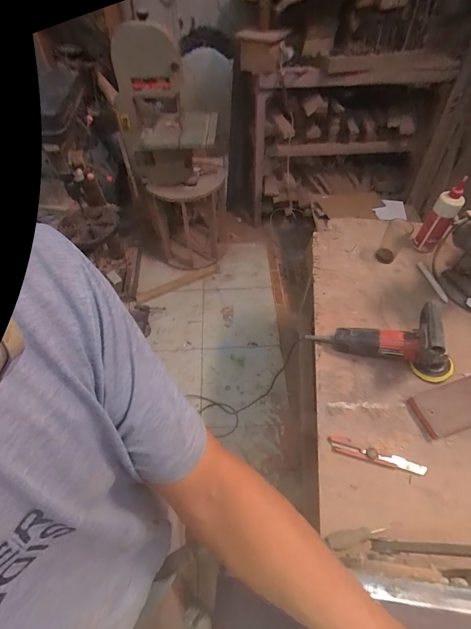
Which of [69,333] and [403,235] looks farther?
[403,235]

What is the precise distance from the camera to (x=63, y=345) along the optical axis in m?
0.212

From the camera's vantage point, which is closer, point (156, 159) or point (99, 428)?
point (99, 428)

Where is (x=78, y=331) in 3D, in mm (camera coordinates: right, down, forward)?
(-106, 11, 222)

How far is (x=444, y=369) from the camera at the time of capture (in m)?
0.769

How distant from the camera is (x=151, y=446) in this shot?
26.9 cm

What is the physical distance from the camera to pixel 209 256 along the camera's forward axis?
1.960m

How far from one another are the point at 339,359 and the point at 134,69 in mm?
1239

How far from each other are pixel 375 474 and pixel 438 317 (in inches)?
13.65

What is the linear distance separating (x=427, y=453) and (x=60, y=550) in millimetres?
689

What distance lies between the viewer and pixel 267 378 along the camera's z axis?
1.517 m

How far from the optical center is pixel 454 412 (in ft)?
2.368

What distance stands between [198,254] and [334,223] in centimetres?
101.5

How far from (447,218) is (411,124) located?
111.4cm

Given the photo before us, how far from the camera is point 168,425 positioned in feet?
0.908

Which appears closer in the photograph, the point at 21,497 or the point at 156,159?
the point at 21,497

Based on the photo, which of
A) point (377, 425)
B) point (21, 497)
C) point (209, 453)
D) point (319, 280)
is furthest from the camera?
point (319, 280)

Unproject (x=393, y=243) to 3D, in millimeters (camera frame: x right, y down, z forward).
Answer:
(501, -224, 1041)

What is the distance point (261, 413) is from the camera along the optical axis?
1448 mm

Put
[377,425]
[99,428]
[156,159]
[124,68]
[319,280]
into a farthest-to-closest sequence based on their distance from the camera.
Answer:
[156,159] → [124,68] → [319,280] → [377,425] → [99,428]

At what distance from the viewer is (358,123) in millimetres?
1678

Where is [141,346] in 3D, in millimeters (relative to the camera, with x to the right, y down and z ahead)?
(-79, 27, 276)

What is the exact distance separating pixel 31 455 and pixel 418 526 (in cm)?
68.7
